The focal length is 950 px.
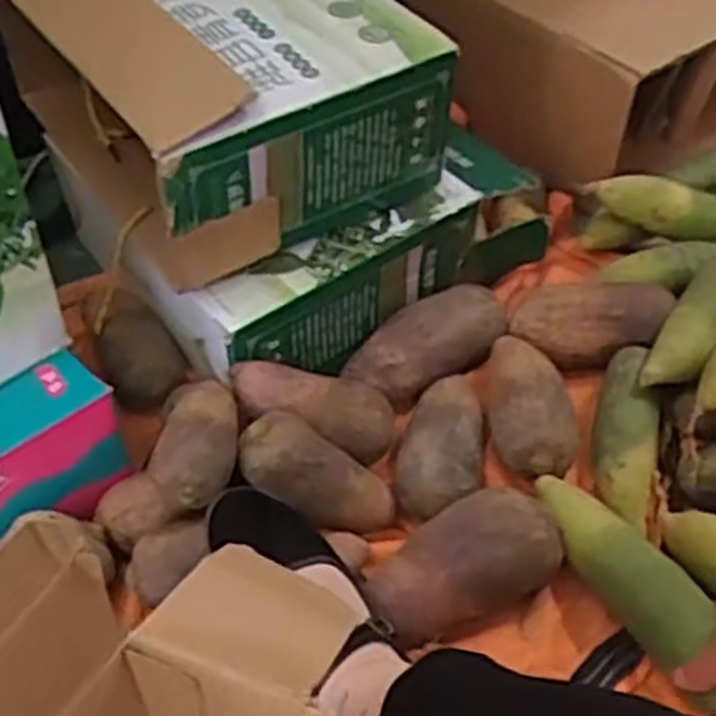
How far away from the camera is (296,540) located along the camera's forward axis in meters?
0.673

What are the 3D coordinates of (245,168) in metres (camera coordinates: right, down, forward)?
(-0.084, -0.142, 0.716)

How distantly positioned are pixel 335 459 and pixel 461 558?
126 millimetres

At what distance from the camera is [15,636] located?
0.248 metres

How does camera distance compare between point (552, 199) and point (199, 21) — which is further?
point (552, 199)

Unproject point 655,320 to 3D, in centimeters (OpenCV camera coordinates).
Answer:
(27.1, -3.3, 89.7)

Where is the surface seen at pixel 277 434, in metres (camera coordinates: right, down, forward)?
(-0.062, 0.059, 0.725)

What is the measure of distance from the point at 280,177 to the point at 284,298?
0.331ft

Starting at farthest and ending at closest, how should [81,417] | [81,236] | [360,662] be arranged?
[81,236], [81,417], [360,662]

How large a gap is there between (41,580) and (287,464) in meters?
0.476

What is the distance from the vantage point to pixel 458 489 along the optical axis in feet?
2.517

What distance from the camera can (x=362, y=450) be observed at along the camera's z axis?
0.803 metres

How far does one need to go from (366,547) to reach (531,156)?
69.8cm

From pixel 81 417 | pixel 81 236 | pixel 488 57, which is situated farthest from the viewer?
pixel 488 57

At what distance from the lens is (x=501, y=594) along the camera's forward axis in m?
0.705

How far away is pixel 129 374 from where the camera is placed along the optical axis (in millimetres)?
843

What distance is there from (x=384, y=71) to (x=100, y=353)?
369 millimetres

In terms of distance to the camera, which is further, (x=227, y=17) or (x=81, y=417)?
(x=227, y=17)

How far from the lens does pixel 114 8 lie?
77.6cm

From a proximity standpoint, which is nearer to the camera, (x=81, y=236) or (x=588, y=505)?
(x=588, y=505)

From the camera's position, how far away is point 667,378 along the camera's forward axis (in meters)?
0.828

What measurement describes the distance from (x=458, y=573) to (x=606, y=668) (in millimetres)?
129

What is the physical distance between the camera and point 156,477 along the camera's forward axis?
71.5 centimetres
